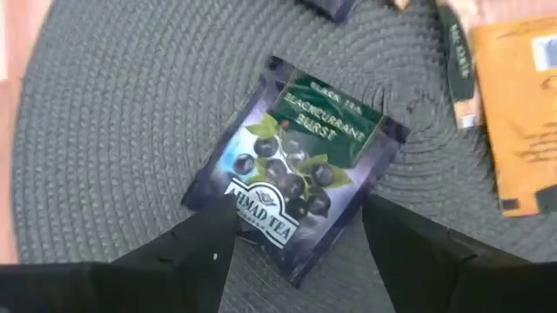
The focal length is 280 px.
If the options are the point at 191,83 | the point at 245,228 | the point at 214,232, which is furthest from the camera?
the point at 191,83

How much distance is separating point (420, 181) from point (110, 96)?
0.143m

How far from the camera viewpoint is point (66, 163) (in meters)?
0.130

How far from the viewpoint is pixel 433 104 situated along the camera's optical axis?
0.117 meters

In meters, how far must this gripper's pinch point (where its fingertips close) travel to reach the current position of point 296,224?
0.009

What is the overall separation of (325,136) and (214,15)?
0.268 ft

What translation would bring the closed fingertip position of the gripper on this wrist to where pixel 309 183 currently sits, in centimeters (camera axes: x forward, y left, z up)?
(-0.3, -0.2, 0.9)

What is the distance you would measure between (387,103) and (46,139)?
15.8cm

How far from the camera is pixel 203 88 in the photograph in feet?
0.424

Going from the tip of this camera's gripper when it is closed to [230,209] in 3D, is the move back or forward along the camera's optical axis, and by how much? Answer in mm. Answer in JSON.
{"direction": "back", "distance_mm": 17}

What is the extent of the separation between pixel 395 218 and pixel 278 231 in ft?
0.135

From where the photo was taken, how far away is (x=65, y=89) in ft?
0.448

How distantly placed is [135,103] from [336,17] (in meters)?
0.100

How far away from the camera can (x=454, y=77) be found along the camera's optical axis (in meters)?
0.116

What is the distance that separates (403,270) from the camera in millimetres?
80

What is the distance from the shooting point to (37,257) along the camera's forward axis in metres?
0.123

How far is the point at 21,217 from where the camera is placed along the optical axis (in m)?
0.127

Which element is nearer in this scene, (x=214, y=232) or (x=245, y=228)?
(x=214, y=232)

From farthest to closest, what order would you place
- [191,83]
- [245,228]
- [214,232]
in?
[191,83] → [245,228] → [214,232]

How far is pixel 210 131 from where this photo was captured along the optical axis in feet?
0.412

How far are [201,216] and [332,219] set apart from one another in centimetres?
4.8

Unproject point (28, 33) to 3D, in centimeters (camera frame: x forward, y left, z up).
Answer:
(14.6, 13.0, 6.5)

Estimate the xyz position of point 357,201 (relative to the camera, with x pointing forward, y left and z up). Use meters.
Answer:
(0.106, -0.031, -0.016)

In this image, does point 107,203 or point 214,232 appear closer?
point 214,232

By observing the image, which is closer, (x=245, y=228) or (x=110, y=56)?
(x=245, y=228)

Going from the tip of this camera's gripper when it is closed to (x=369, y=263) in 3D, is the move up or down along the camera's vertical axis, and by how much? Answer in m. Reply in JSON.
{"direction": "down", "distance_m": 0.023}

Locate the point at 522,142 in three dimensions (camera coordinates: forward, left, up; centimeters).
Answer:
(10.5, -9.3, 0.6)
